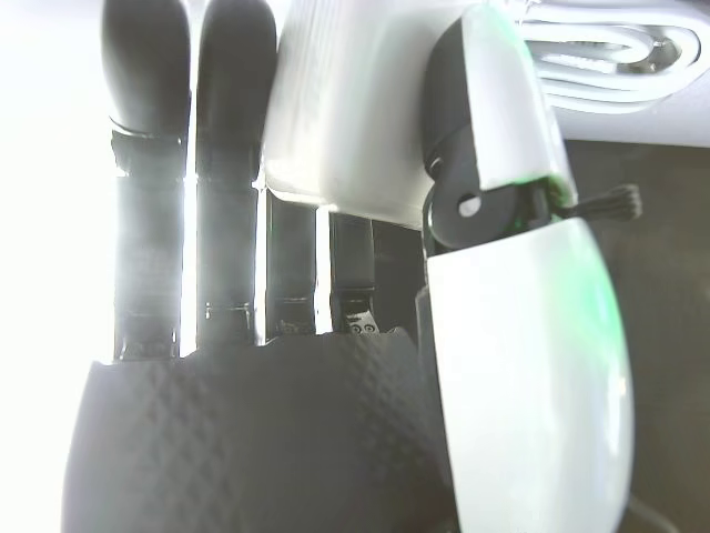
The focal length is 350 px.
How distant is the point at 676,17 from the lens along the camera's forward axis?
0.500ft

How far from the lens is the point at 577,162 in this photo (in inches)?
21.32
